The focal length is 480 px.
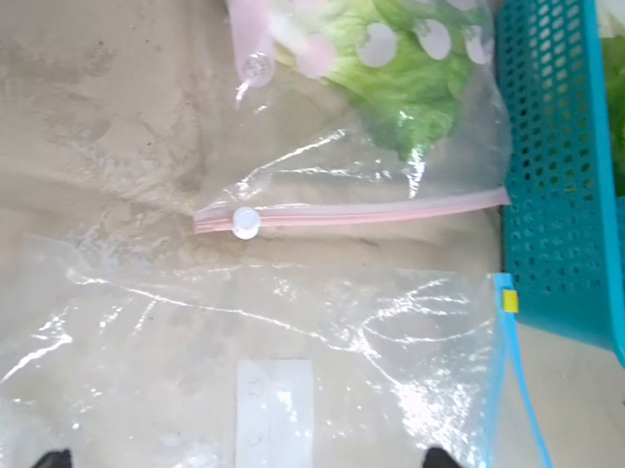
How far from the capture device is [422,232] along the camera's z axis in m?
0.38

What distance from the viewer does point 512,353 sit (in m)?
0.41

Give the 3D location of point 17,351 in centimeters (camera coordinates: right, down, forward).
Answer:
(-15.7, 5.8, 23.6)

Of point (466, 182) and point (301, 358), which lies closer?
point (301, 358)

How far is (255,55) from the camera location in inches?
11.39

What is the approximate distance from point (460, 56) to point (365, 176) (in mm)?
92

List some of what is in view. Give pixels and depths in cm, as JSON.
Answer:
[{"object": "empty bag", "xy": [178, 375], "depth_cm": 27.6}, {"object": "spotted bag", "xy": [325, 184], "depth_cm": 31.2}]

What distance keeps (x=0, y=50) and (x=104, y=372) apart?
18.4 cm

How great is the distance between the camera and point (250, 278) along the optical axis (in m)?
0.31

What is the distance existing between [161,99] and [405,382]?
0.25m

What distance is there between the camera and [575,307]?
1.124 feet

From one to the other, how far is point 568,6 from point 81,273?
38.8cm

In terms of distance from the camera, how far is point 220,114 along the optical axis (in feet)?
1.02

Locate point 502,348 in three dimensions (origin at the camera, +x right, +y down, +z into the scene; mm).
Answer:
(144, 82, 402)

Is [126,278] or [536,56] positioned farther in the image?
[536,56]

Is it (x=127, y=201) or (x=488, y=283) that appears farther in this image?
(x=488, y=283)

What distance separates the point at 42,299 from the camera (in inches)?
9.64

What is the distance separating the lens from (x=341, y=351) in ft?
1.09
